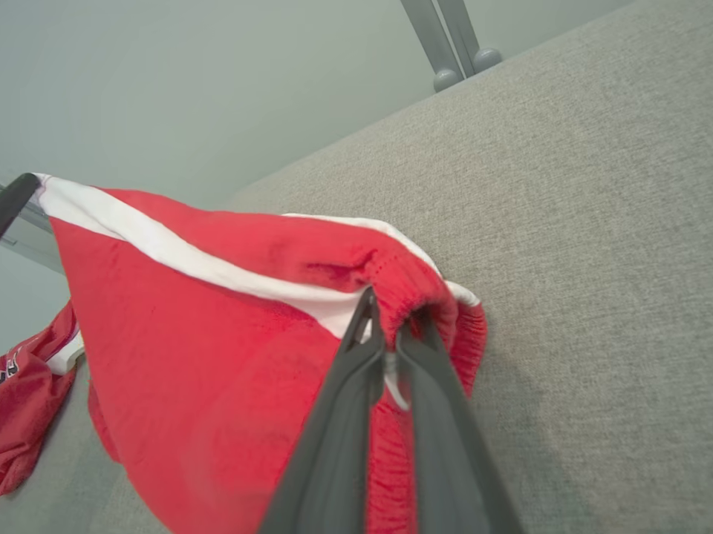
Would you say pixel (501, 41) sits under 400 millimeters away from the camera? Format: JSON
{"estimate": false}

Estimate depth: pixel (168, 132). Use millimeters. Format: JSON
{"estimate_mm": 702}

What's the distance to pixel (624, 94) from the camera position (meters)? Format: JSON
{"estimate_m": 0.190}

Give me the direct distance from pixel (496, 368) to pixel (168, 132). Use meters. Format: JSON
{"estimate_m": 0.750}

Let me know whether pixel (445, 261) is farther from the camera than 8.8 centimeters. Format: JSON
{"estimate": true}

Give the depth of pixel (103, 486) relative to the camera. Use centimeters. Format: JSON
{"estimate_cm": 26.7}

